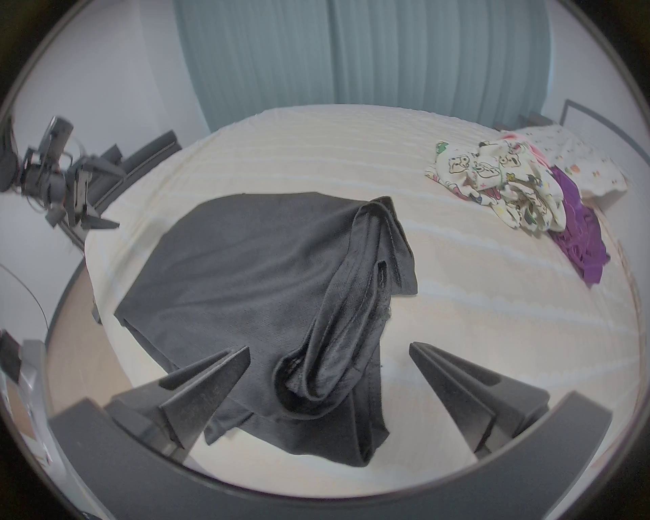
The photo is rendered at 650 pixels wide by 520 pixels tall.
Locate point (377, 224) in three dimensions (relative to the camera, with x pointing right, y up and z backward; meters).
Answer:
(0.052, 0.035, -0.167)

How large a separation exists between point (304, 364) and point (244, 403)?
52 millimetres

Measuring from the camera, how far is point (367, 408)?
0.092 metres

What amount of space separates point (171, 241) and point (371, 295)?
267mm

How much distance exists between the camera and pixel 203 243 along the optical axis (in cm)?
18.5

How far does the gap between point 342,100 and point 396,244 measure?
159.0 centimetres

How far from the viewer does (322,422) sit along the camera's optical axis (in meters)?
0.087

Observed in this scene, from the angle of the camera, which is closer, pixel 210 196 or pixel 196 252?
pixel 196 252

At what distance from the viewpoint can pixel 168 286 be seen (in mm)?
152

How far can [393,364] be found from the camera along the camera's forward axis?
11.5 cm

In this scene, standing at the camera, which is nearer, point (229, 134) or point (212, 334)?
point (212, 334)

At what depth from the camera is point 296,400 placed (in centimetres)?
9.6

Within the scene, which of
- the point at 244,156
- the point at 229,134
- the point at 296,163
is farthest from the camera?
the point at 229,134

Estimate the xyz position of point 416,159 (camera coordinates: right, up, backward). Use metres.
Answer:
(0.186, 0.205, -0.304)

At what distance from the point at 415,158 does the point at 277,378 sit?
419mm

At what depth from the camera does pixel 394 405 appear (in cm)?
9.7

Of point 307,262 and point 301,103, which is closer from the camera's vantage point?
point 307,262

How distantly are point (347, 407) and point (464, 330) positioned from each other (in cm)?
11.5

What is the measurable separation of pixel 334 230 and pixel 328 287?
2.34 inches

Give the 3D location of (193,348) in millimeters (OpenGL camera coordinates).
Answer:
(-108, -72, -114)

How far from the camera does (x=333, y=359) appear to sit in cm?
10.9

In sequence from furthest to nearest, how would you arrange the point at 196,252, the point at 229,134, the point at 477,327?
the point at 229,134, the point at 196,252, the point at 477,327

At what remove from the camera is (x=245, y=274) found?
153mm
